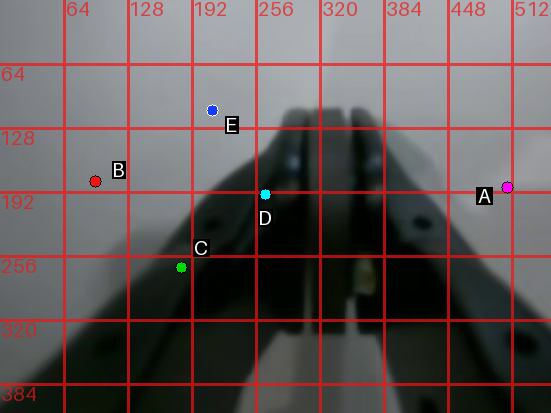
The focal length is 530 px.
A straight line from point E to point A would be 2.7 inches long.
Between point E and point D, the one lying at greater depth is point E.
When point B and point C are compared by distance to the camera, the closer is point C.
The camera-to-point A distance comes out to 4.5 inches.
